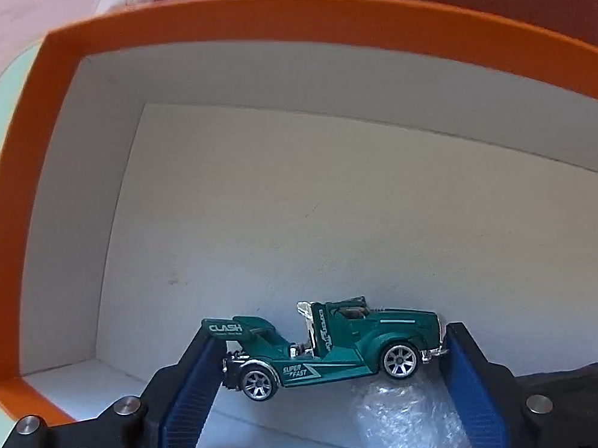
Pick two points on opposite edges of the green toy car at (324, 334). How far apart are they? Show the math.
Actual size ≈ 2.5 cm
Endpoints: (319, 302), (332, 382)
Apparent size = √((332 - 319)² + (382 - 302)²) = 81 px
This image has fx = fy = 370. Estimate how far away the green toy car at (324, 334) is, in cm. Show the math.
Depth = focal length · actual size / apparent size = 370 · 2.5 / 81 = 11.4 cm
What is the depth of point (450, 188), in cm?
12.7
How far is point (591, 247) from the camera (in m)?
0.117
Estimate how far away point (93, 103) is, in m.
0.126
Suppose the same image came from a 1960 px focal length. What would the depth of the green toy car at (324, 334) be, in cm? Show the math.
Depth = focal length · actual size / apparent size = 1960 · 2.5 / 81 = 60.5 cm
